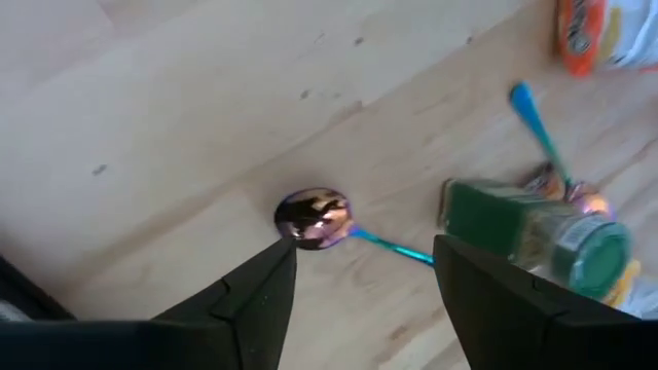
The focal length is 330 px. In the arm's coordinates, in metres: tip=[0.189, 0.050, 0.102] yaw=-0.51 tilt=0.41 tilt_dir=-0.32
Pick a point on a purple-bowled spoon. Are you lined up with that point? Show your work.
Purple-bowled spoon: pixel (313, 218)
Where the gripper would land: (281, 176)
Error right in the picture ≈ 0.014 m
Error up in the picture ≈ -0.023 m
Picture right, in the arm's axes = (cos(yaw), sin(yaw)) = (cos(-0.51), sin(-0.51)) = (0.873, -0.488)
Picture up, in the arm's axes = (-sin(yaw), cos(yaw)) = (0.488, 0.873)
Move = error right × picture right + error up × picture up = 0.014 × (0.873, -0.488) + (-0.023) × (0.488, 0.873) = (0.001, -0.027) m
Target = tip + move = (0.189, 0.050) + (0.001, -0.027) = (0.190, 0.023) m
Length of the move = √(0.001² + (-0.027)²) = 0.027 m
Lined up (within 0.02 m)? 0.027 ≥ 0.02, so no
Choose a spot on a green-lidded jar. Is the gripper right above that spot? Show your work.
Green-lidded jar: pixel (544, 231)
Where the gripper would land: (281, 176)
Error right in the picture ≈ 0.122 m
Error up in the picture ≈ -0.023 m
Picture right, in the arm's axes = (cos(yaw), sin(yaw)) = (cos(-0.51), sin(-0.51)) = (0.873, -0.488)
Picture up, in the arm's axes = (-sin(yaw), cos(yaw)) = (0.488, 0.873)
Move = error right × picture right + error up × picture up = 0.122 × (0.873, -0.488) + (-0.023) × (0.488, 0.873) = (0.095, -0.080) m
Target = tip + move = (0.189, 0.050) + (0.095, -0.080) = (0.284, -0.030) m
Length of the move = √(0.095² + (-0.080)²) = 0.124 m
Lined up (within 0.02 m)? 0.124 ≥ 0.02, so no
